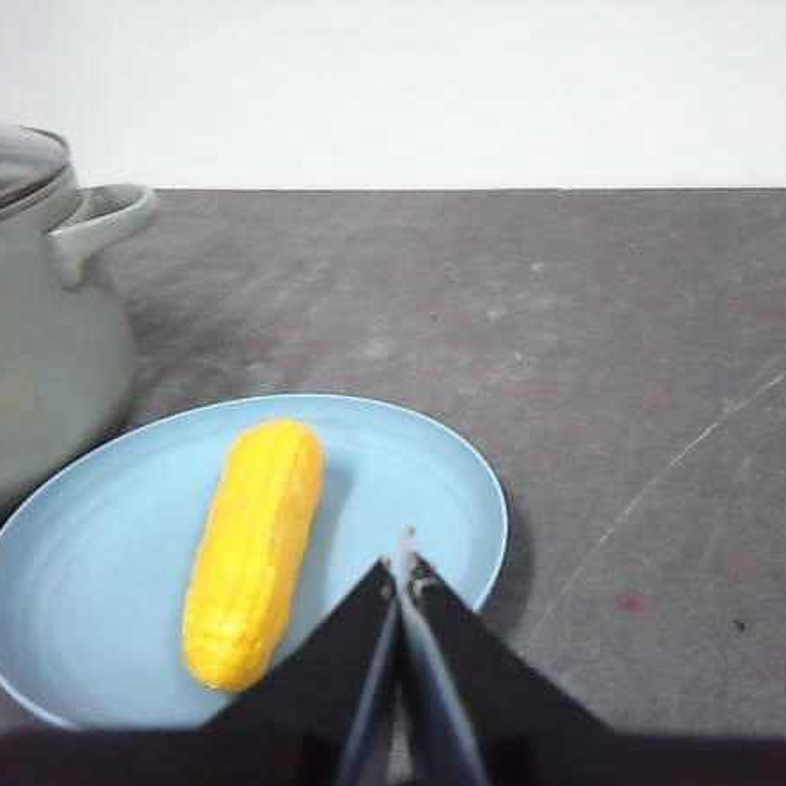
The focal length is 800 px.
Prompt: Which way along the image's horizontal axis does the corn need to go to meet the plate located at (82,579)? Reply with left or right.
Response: left

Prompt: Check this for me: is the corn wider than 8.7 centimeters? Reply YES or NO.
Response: NO

